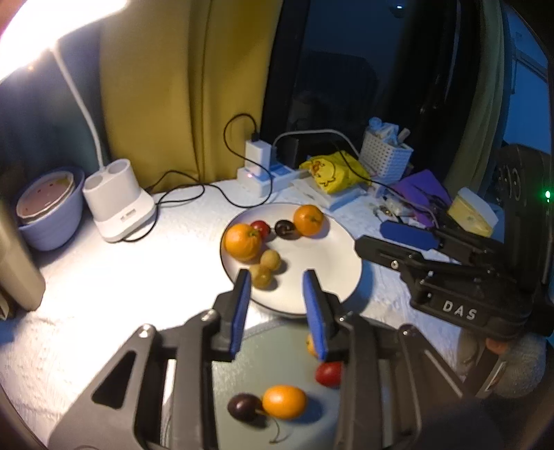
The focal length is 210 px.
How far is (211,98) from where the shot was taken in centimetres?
27.8

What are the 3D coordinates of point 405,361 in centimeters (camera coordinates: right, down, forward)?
(4.2, 4.5, 4.8)

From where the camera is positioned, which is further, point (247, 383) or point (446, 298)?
point (247, 383)

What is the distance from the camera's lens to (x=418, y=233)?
16.0cm

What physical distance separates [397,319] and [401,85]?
825 millimetres

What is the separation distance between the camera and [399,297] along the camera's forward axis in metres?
0.25

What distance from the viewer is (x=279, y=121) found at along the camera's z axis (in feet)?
1.41

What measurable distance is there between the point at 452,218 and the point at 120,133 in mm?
649

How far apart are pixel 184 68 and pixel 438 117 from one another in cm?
101.0

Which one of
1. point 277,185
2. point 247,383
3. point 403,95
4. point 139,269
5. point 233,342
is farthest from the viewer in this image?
point 403,95

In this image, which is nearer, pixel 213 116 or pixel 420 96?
pixel 213 116

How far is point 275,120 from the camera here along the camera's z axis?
42.2 cm

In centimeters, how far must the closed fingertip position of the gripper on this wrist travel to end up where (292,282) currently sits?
12.2

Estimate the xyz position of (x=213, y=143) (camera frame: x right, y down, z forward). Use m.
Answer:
(-0.107, -0.140, 0.340)

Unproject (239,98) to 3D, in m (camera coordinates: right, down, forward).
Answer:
(-0.057, -0.200, 0.292)

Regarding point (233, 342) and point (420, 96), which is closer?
point (233, 342)

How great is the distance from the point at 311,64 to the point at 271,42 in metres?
0.20

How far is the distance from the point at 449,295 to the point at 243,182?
0.37m

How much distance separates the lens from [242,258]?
24.4 centimetres

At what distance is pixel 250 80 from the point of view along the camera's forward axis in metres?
0.27

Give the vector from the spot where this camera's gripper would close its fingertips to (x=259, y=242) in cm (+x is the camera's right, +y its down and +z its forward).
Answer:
(-1.8, -1.3, 12.0)

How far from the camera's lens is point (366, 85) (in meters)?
0.51

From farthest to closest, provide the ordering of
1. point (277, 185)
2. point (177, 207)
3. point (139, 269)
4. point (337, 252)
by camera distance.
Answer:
1. point (277, 185)
2. point (177, 207)
3. point (337, 252)
4. point (139, 269)

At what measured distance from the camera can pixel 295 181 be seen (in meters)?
0.41

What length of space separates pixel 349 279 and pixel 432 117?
37.58 inches

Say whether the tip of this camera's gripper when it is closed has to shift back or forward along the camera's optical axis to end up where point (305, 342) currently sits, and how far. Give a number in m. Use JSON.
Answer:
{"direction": "forward", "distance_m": 0.063}

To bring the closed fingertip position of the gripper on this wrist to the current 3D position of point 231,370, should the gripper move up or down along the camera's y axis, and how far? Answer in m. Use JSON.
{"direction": "down", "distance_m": 0.102}
